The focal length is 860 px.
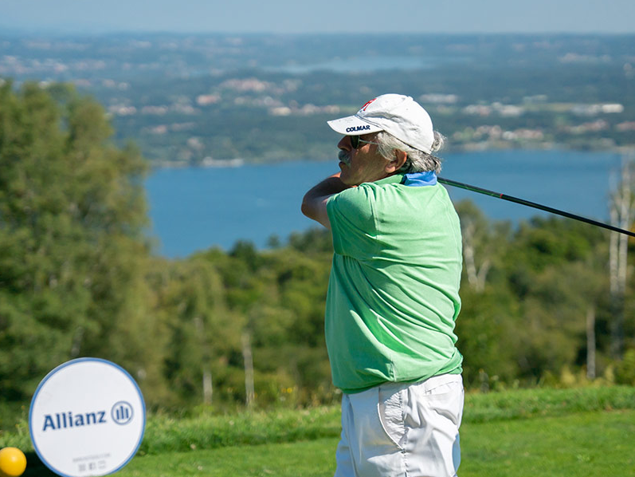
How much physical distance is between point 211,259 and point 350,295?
232ft

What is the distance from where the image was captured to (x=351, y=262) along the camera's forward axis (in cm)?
299

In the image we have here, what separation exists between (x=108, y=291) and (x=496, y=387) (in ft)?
89.6

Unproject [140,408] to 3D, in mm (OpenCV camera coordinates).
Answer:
(-1115, 1072, 5465)

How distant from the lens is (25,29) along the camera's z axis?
4505cm

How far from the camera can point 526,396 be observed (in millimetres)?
7465

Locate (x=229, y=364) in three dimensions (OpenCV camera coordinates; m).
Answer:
(-5.72, 8.20, 56.41)

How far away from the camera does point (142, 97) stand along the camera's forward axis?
78.5 m

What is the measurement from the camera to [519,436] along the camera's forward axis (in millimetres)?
6232

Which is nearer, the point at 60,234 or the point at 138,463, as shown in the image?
the point at 138,463

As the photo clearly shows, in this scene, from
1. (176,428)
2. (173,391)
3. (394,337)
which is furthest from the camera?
(173,391)

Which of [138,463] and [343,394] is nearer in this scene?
[343,394]

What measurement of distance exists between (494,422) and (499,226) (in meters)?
70.7

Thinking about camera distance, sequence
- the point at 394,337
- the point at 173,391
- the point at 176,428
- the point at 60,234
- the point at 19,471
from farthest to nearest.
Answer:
the point at 173,391
the point at 60,234
the point at 176,428
the point at 19,471
the point at 394,337

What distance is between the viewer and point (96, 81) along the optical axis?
174 ft

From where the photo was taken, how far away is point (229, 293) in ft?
206

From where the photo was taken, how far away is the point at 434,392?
2906 millimetres

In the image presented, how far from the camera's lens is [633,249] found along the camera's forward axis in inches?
1970

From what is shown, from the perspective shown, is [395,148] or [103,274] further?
[103,274]

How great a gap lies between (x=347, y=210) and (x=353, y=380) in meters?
0.58

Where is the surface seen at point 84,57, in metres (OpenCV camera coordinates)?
(-13.39, -10.41, 49.39)

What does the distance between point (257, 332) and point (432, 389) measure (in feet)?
181

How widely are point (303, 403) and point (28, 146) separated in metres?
25.2
